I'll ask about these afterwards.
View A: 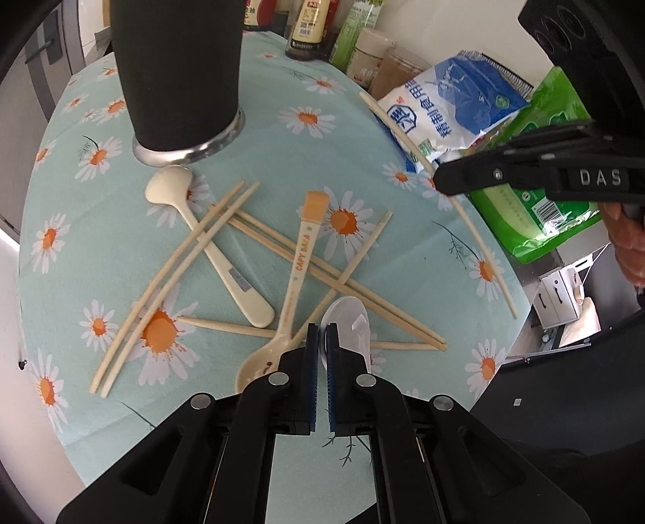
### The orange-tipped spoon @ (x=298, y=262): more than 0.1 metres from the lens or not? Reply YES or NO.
YES

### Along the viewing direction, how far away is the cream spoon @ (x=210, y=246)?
0.154 metres

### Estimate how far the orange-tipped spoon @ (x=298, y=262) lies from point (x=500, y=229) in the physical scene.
0.236 metres

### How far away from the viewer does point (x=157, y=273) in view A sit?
0.141 metres

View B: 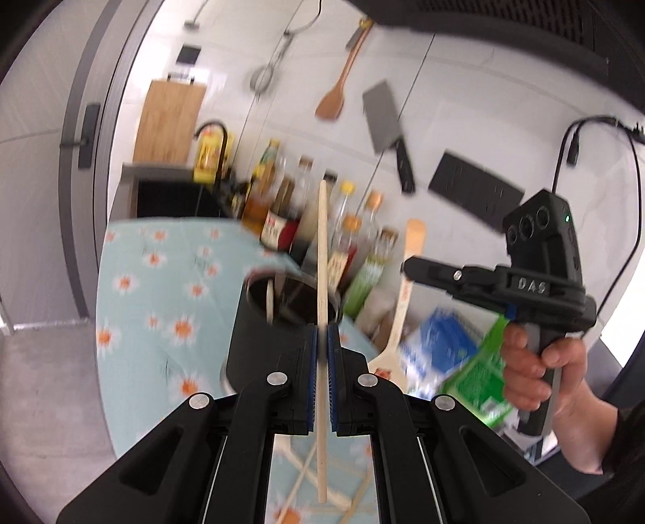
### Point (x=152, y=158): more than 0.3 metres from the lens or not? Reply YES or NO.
YES

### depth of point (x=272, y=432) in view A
0.062 metres

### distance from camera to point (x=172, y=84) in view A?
0.110 metres

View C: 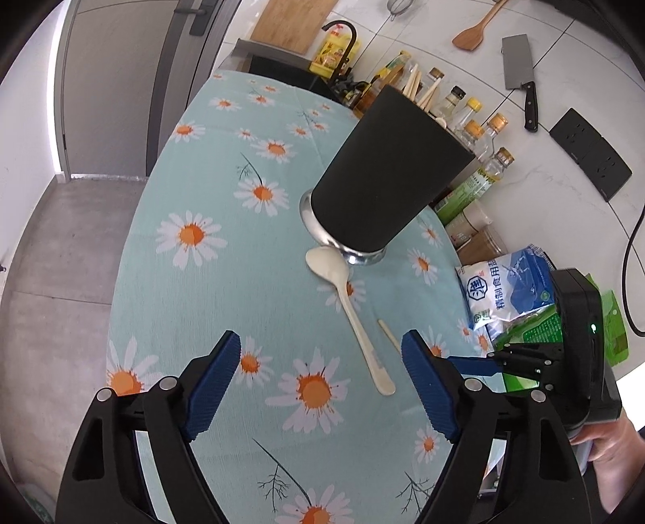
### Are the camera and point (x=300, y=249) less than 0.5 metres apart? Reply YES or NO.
YES

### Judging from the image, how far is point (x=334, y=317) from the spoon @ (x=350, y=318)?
0.015 metres

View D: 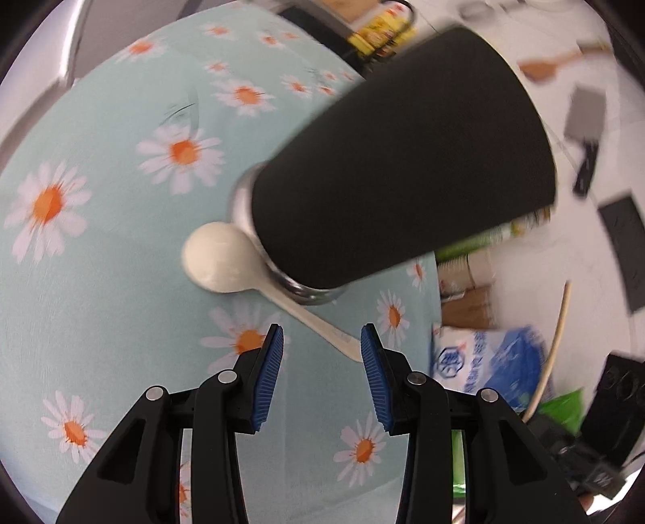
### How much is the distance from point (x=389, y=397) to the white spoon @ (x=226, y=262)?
0.102 metres

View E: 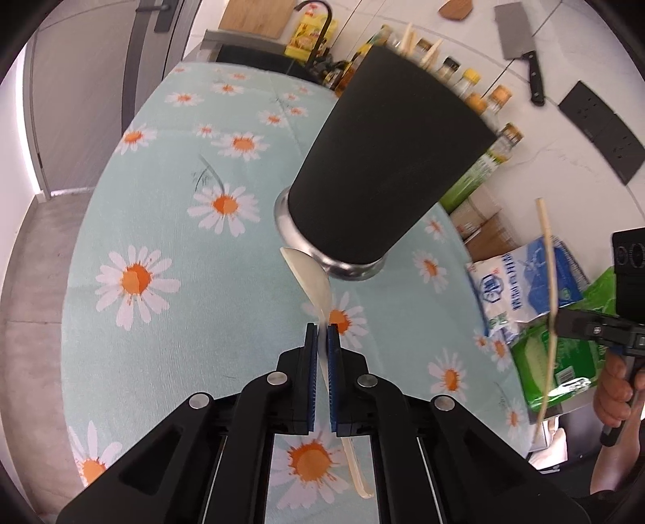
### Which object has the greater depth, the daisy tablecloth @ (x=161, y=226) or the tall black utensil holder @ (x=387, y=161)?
The daisy tablecloth

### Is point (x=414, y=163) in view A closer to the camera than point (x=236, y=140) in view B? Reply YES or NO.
YES

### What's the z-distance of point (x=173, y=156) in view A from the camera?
0.168 metres

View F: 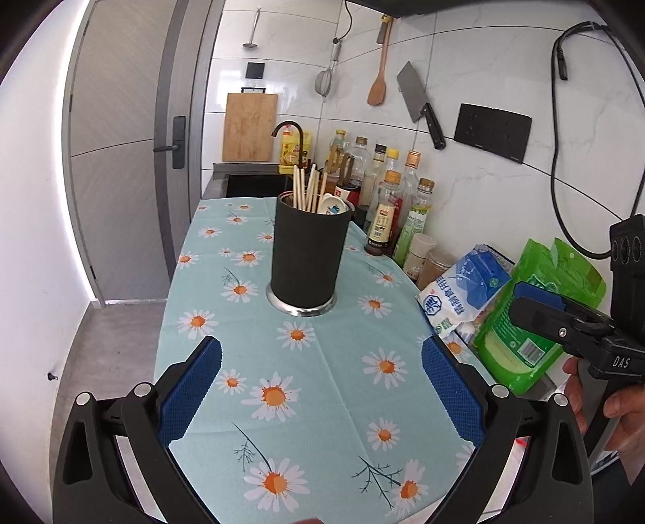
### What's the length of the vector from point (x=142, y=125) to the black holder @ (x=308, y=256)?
1.252 metres

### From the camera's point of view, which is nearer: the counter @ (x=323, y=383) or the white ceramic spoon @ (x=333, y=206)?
The counter

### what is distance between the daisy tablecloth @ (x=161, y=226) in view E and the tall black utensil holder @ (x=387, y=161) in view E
0.162 metres

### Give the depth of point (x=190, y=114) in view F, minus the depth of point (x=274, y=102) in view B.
0.129 metres

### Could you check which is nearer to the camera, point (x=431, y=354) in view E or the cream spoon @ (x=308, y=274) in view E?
The cream spoon @ (x=308, y=274) in view E

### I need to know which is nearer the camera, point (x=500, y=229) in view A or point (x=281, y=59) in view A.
Point (x=500, y=229) in view A

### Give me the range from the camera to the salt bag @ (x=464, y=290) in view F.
0.378 metres

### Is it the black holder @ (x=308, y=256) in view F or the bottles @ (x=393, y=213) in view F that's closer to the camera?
The black holder

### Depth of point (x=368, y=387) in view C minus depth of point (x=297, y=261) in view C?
-0.037 metres

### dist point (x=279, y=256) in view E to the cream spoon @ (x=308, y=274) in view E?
0.059 metres

